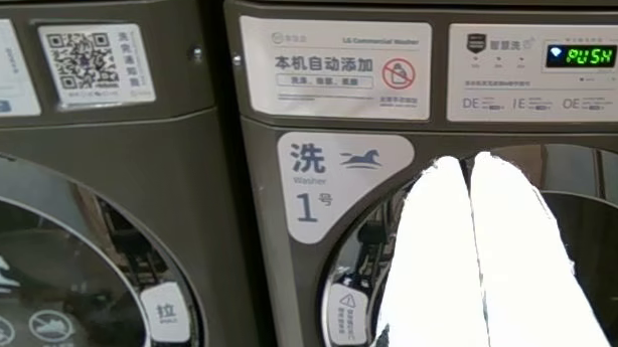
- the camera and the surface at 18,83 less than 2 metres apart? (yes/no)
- Yes
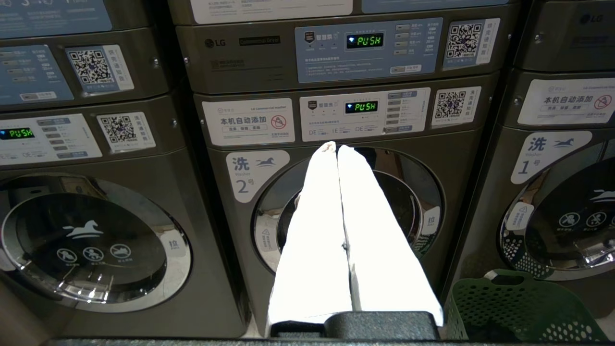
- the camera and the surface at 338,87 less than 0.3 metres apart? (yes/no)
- No
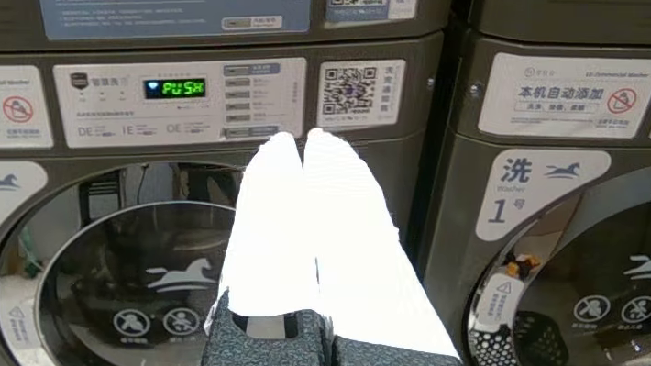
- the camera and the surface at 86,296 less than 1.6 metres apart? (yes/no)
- Yes
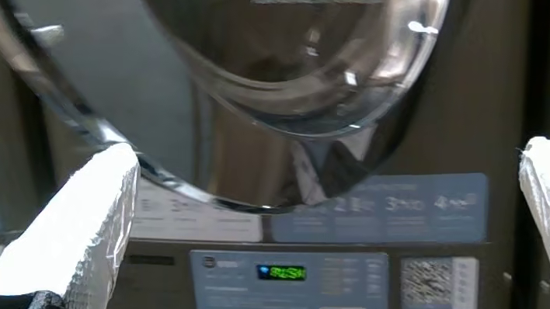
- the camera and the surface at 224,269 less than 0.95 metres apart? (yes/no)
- Yes
